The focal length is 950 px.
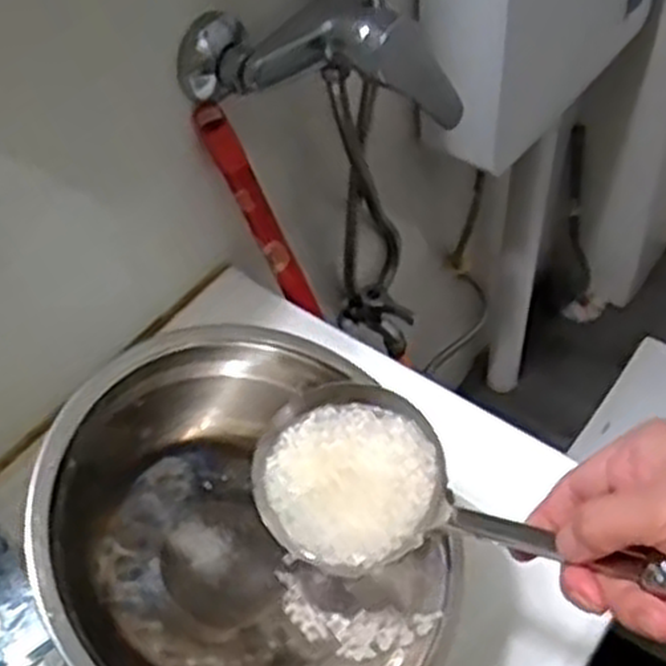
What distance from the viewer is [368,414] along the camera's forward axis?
0.48m

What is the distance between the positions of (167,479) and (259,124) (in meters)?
0.44

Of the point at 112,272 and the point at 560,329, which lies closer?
the point at 112,272

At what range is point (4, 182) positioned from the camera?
2.633 ft

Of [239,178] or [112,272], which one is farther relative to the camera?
[112,272]

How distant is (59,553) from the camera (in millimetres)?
415

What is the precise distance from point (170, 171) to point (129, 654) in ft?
1.49

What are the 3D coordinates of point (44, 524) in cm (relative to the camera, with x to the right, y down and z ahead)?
(-12.3, 8.2, 41.2)

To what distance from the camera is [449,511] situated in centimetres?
44.5

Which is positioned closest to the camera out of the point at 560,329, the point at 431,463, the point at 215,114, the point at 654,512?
the point at 654,512

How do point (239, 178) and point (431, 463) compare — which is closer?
point (431, 463)

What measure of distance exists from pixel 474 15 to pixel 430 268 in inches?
17.71

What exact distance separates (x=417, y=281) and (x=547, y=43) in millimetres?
359

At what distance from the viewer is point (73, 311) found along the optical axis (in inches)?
33.23

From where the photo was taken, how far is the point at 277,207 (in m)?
0.93

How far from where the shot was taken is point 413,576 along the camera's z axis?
0.53 meters

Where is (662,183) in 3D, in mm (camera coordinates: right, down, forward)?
(508, -230, 1433)

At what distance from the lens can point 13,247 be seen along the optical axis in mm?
820

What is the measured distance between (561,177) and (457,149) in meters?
0.51

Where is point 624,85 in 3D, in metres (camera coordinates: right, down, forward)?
(0.403, -0.342, 1.287)

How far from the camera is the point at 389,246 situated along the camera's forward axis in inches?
39.16

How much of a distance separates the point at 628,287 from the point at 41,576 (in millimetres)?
1305

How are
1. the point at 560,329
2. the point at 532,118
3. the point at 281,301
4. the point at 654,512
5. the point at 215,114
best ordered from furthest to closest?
the point at 560,329 > the point at 532,118 > the point at 281,301 > the point at 215,114 > the point at 654,512
